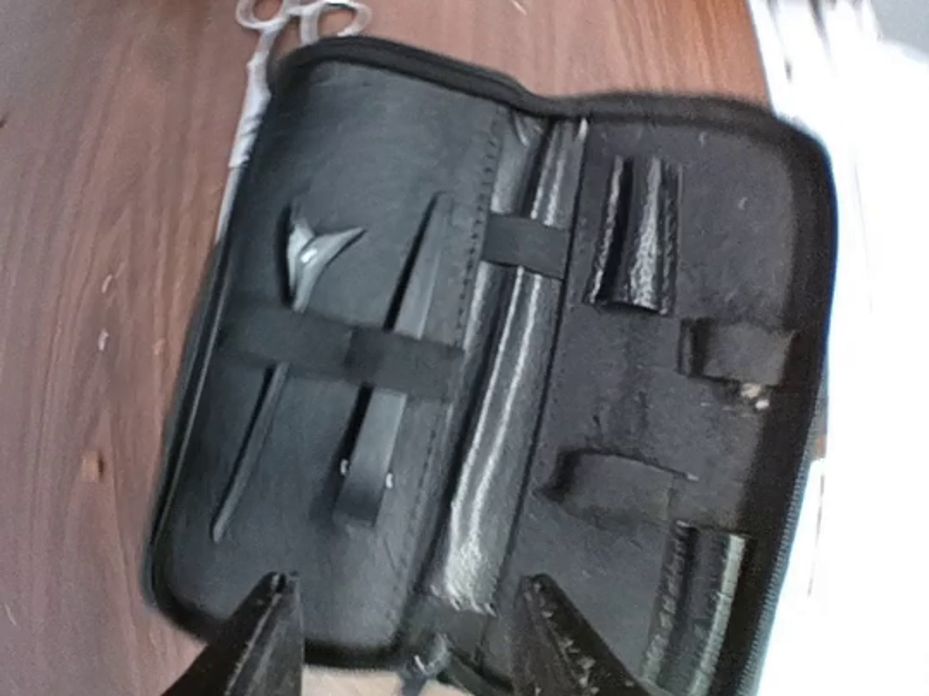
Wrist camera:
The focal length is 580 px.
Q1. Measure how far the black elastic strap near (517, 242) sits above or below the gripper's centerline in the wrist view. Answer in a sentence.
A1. Jog 0.025 m up.

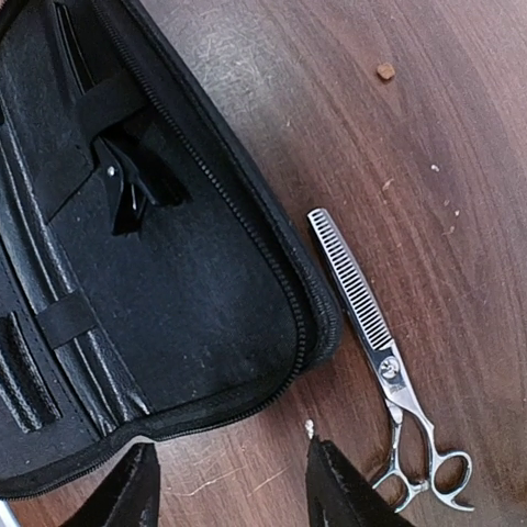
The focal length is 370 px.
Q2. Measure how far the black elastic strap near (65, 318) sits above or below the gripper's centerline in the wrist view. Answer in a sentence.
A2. Jog 0.004 m up.

